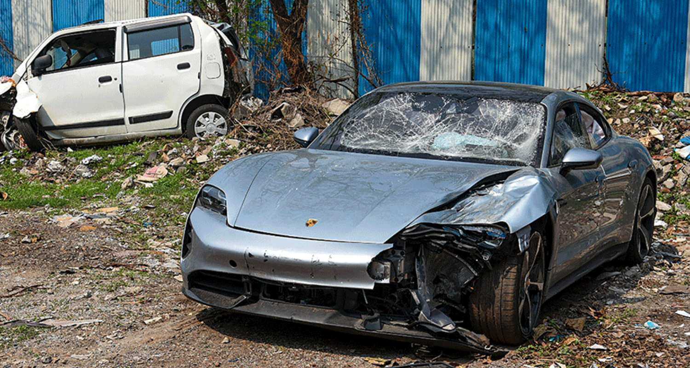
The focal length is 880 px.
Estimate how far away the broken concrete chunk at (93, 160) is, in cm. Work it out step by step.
Opposite edges: (81, 162), (102, 157)
Real span ≈ 30.1 cm
Span in the image = √((102 − 81)² + (162 − 157)²) = 22 px
Distance = focal length × real span ÷ span in the image = 880 × 30.1 ÷ 22 = 1204.0 cm
